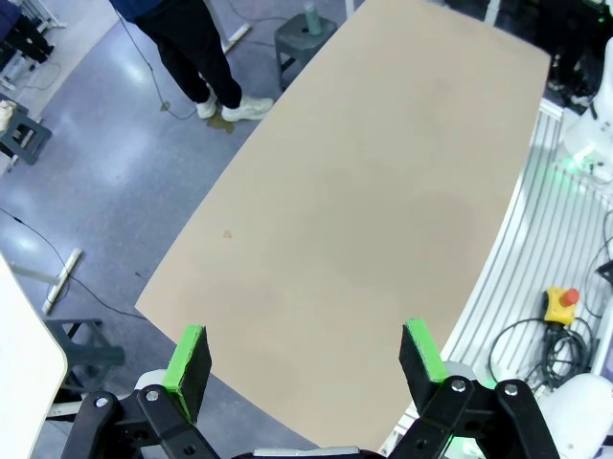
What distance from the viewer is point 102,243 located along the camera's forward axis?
1839mm

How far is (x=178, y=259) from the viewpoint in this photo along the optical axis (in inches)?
29.04

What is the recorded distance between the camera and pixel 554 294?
2.178ft

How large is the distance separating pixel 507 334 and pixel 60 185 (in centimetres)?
269.1

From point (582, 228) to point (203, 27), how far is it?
1.573 meters

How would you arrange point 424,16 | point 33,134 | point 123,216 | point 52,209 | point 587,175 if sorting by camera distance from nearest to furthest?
point 587,175 < point 424,16 < point 123,216 < point 52,209 < point 33,134

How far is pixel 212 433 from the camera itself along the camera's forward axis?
4.706ft

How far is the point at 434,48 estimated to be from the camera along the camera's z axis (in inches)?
32.18

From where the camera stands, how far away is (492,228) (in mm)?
650

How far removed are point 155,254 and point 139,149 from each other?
746 mm

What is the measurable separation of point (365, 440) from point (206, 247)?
51.4 cm

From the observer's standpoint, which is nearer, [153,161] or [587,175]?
[587,175]

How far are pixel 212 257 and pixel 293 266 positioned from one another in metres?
0.180

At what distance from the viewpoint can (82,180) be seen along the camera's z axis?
6.661 ft

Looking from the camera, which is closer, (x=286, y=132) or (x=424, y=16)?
(x=286, y=132)

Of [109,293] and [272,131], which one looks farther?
[109,293]

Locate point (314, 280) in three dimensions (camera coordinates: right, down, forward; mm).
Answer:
(18, 88, 678)

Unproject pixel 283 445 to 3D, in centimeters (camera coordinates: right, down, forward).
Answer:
(-9.7, 95.1, 137.8)

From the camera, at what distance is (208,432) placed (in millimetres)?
1439

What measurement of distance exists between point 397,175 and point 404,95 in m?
0.228

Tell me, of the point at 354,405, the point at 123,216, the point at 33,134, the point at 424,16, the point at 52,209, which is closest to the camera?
the point at 354,405

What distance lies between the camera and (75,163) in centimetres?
209.9

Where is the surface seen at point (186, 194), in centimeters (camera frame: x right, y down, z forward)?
(-65.7, -22.7, 183.6)
